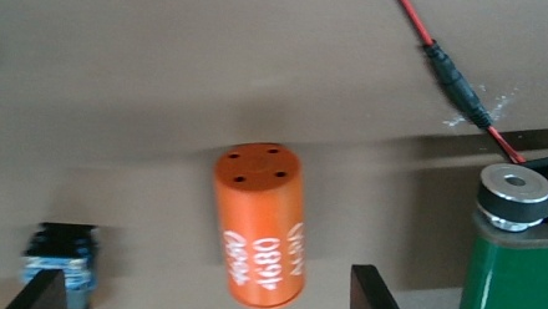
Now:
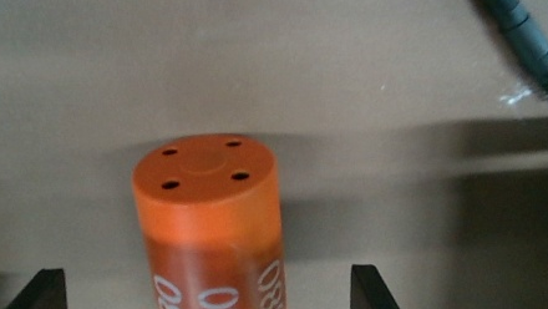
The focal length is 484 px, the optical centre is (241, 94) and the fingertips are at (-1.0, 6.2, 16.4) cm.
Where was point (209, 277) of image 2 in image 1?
[261, 233]
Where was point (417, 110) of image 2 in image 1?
[390, 129]
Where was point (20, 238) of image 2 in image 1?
[130, 205]
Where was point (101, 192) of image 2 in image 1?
[186, 177]
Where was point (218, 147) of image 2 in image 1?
[264, 153]
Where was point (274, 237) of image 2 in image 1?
[300, 210]
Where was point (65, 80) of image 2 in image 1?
[168, 108]
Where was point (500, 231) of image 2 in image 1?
[442, 205]
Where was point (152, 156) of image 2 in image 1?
[223, 158]
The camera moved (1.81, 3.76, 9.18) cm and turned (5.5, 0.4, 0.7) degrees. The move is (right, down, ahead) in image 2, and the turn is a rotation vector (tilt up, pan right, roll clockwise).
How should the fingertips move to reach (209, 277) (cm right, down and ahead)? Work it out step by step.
In image 1: (261, 233)
Lens distortion: small
Without the rotation = (261, 233) rotated by (-5.5, -0.4, -0.7) degrees = (260, 285)
Shift in x = 260 - 209 = 51 px
Pixels from centre = 260 - 241 = 19 px
Depth = (focal length * move right - pixels from centre * move ahead) / shift = (484 * 1.81 - 19 * 9.18) / 51 = (876.04 - 174.42) / 51 = 701.62 / 51 = 13.8 cm
Right of the camera = (x - centre x) * depth / focal length = (209 - 241) * 13.8 / 484 = -0.9 cm
Down from the camera = (y - centre y) * depth / focal length = (277 - 94) * 13.8 / 484 = 5.2 cm
Offset = (right, down, depth) - fingertips = (-0.9, 5.2, 13.8) - (-1.0, 6.2, 16.4) = (0.1, -1.0, -2.6) cm
Between the fingers? maybe
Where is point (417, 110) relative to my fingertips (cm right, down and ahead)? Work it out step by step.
In image 1: (390, 129)
Lens distortion: small
Without the rotation = (390, 129) rotated by (-5.5, -0.4, -0.7) degrees = (389, 174)
Shift in y = 174 - 110 = 64 px
Pixels from centre = 174 - 94 = 80 px
Depth = (focal length * move down - pixels from centre * move ahead) / shift = (484 * 3.76 - 80 * 9.18) / 64 = (1819.84 - 734.4) / 64 = 1085.44 / 64 = 17.0 cm
Right of the camera = (x - centre x) * depth / focal length = (417 - 241) * 17.0 / 484 = 6.2 cm
Down from the camera = (y - centre y) * depth / focal length = (110 - 94) * 17.0 / 484 = 0.6 cm
Offset = (right, down, depth) - fingertips = (6.2, 0.6, 17.0) - (-1.0, 6.2, 16.4) = (7.2, -5.6, 0.6) cm
Between the fingers? no
